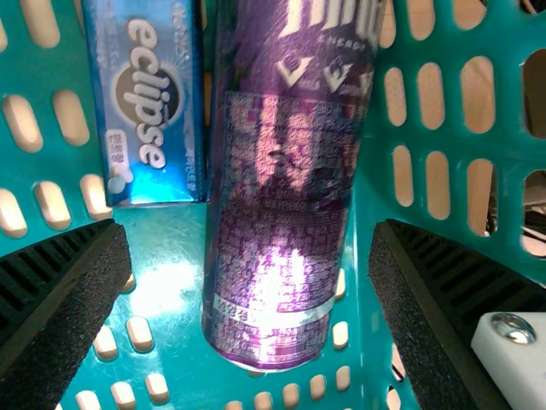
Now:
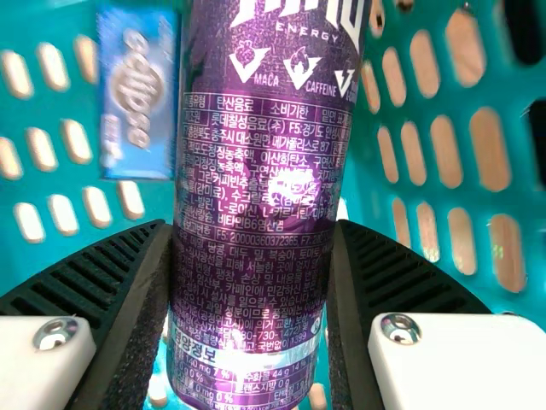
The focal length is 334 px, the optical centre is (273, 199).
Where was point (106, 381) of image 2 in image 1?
on the gripper
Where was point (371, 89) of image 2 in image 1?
[396, 101]
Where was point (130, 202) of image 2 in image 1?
[97, 201]
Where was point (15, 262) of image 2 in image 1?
out of view
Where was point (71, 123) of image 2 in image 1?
[17, 99]
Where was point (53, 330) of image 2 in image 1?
out of view
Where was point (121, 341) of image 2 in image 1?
on the gripper
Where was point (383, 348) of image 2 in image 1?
on the gripper
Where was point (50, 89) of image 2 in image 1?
out of view
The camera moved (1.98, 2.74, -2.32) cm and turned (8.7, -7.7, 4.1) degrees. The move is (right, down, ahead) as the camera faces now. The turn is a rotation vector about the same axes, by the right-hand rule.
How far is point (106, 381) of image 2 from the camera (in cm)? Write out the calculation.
Same point in image 1: it moves with the camera, so can't triangulate
Depth ≈ 6.3 cm
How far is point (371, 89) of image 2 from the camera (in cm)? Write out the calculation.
Same point in image 1: (396, 101)
Lens distortion: small
With the camera's turn undone = (396, 101) rotated by (-8.7, 7.7, -4.1) degrees = (439, 140)
Shift in x = 439 − 371 = 68 px
Pixels from centre = 439 − 273 = 166 px
Depth = (focal length × move right − pixels from centre × move ahead) ÷ shift = (334 × 1.98 − 166 × (-2.32)) ÷ 68 = (661.32 − (-385.12)) ÷ 68 = 1046.44 ÷ 68 = 15.4 cm
